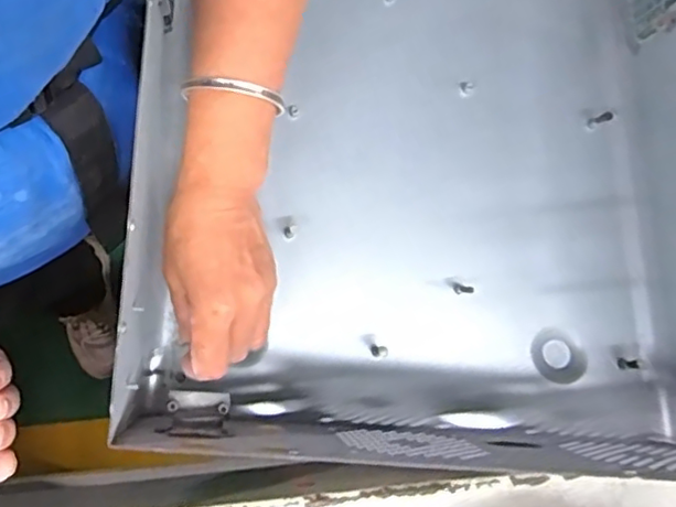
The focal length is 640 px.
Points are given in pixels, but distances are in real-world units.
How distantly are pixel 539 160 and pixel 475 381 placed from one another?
6.01 inches

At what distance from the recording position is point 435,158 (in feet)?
1.502

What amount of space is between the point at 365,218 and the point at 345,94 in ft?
0.293

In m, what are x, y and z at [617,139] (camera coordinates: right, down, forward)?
(0.183, -0.082, 0.472)

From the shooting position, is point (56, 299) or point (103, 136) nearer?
point (103, 136)

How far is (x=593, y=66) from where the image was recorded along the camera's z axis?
48.0cm

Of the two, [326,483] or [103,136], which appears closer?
[103,136]

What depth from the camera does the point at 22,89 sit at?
227mm

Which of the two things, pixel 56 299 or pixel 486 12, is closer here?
pixel 486 12

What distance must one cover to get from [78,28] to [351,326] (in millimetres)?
272

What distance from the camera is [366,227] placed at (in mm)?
448

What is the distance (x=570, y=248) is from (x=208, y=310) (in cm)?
25.3

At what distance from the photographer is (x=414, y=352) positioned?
0.446m

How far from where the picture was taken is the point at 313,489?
42.8 centimetres

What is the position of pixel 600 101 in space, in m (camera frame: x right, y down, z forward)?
(0.176, -0.108, 0.474)

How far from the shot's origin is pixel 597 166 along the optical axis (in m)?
0.475

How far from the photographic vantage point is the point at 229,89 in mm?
334

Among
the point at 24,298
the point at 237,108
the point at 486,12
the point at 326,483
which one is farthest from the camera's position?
the point at 24,298

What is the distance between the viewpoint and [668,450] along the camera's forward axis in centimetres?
44.8

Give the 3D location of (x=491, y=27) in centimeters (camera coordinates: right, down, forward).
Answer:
(10.9, -16.6, 47.3)

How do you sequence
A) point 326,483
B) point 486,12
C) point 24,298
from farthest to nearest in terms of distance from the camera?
point 24,298, point 486,12, point 326,483

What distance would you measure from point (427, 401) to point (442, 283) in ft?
0.243

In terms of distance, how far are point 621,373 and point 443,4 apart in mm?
268
